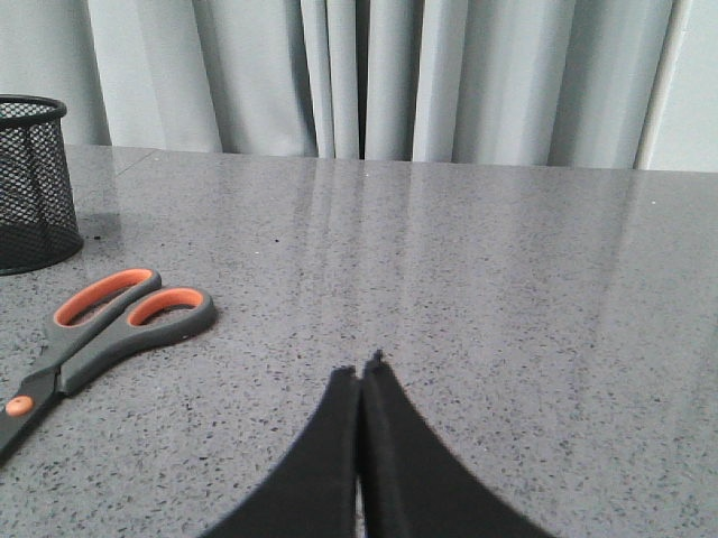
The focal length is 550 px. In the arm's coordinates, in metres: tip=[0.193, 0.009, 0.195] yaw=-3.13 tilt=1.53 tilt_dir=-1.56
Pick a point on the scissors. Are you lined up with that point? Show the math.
Scissors: pixel (101, 325)
Spot straight below the gripper: below the image
Error right in the image ≈ -0.132 m
Error up in the image ≈ 0.151 m
Image right, in the arm's axes = (cos(yaw), sin(yaw)) = (cos(-3.13), sin(-3.13)) = (-1.000, -0.012)
Image up, in the arm's axes = (-sin(yaw), cos(yaw)) = (0.012, -1.000)
Move = error right * image right + error up * image up = -0.132 * (-1.000, -0.012) + 0.151 * (0.012, -1.000) = (0.134, -0.149) m
Target = tip + move = (0.193, 0.009) + (0.134, -0.149) = (0.327, -0.140) m
Length of the move = sqrt(0.134^2 + (-0.149)^2) = 0.200 m
Lined up (within 0.02 m)? 0.200 >= 0.02, so no
